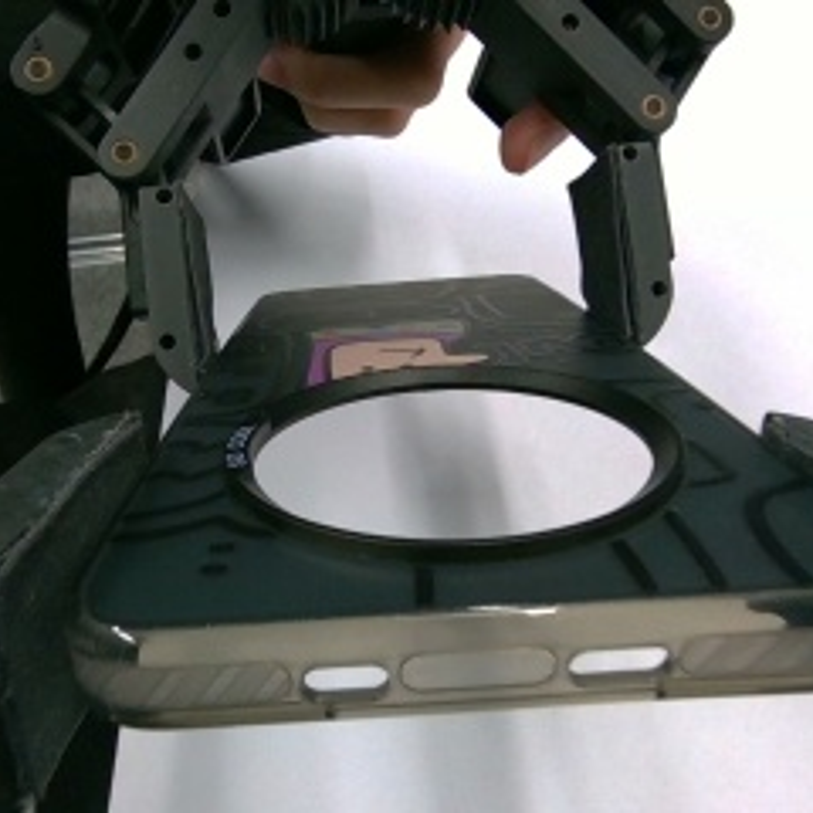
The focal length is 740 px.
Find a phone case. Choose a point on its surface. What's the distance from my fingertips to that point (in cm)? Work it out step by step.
Where the fingertips would meet: at (439, 462), depth ~ 11.2 cm
Phone case: at (259, 618), depth ~ 6.5 cm
Ahead = object depth - fingertip depth = 6.5 - 11.2 = -4.7 cm
Right of the fingertips ~ -2.0 cm
Down from the fingertips ~ 1.0 cm
Total distance = sqrt(ahead**2 + right**2 + down**2) = sqrt((-4.7)**2 + (-2.0)**2 + 1.0**2) = 5.2 cm
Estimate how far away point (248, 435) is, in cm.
10.0
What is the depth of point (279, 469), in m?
0.239
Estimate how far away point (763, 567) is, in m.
0.070
